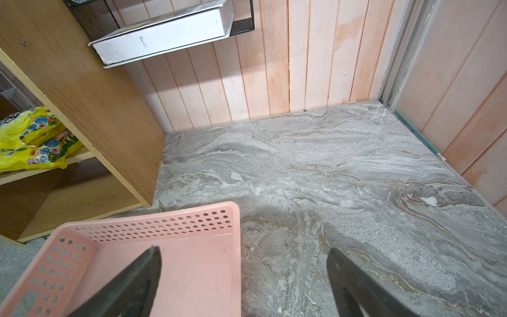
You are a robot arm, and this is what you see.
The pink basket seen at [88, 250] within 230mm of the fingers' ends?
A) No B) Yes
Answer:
A
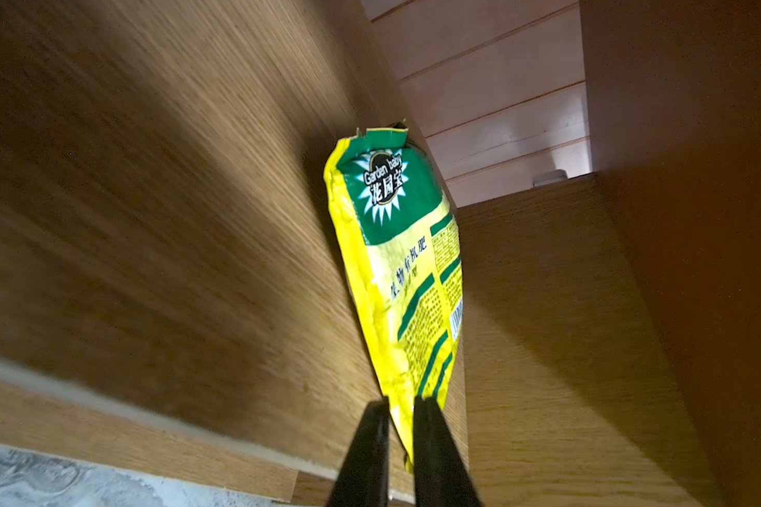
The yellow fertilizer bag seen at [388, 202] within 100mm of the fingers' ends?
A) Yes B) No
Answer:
A
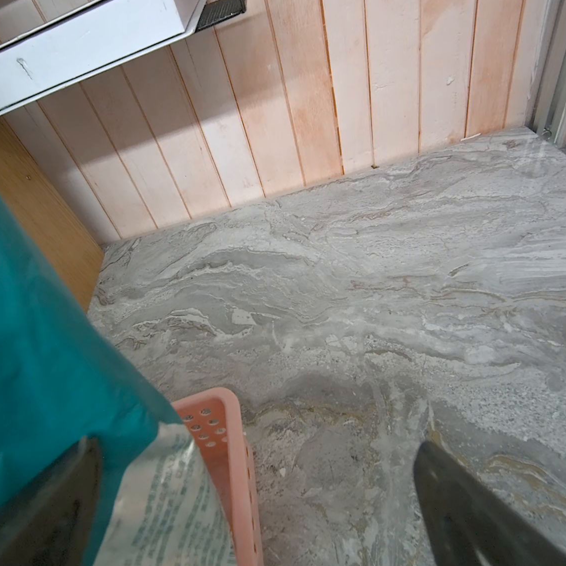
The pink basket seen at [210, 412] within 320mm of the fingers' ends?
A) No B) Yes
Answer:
B
